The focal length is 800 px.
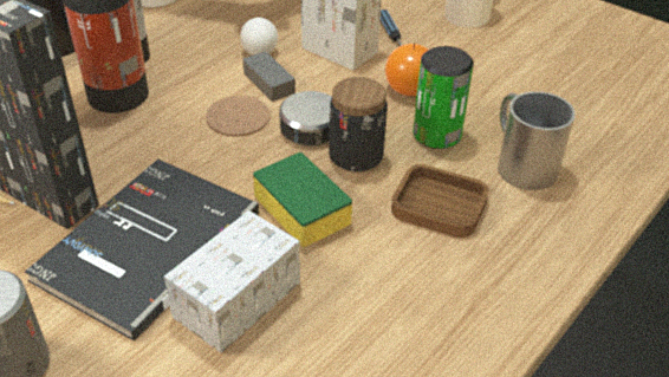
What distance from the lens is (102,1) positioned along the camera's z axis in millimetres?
1009

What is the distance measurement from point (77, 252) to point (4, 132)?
158mm

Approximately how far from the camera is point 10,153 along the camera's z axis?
920 mm

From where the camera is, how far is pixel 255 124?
3.610ft

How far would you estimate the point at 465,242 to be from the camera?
94.6cm

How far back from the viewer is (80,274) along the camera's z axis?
2.873ft

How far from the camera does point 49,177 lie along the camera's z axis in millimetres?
897

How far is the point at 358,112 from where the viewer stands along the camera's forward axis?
970mm

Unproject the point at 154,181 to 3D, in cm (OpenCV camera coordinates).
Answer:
(-22.4, -0.9, 99.2)

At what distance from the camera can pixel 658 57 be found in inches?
49.05

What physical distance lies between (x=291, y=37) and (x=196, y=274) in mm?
571

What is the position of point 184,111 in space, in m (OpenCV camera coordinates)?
(-0.210, -0.108, 1.126)

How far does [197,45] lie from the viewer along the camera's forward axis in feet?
4.111

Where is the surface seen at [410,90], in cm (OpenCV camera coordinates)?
(10.6, -13.6, 113.0)

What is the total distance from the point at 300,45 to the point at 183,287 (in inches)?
22.41
